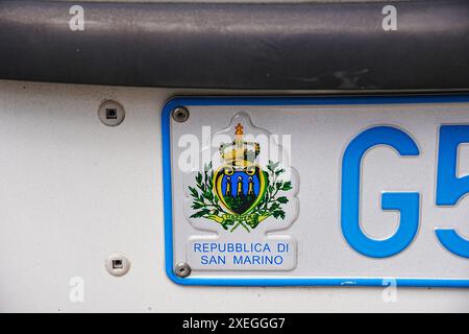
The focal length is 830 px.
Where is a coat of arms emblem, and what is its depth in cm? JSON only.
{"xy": [240, 187], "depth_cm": 48.1}
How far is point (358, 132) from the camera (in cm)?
47.6
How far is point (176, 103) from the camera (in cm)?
47.7
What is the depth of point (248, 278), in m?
0.499
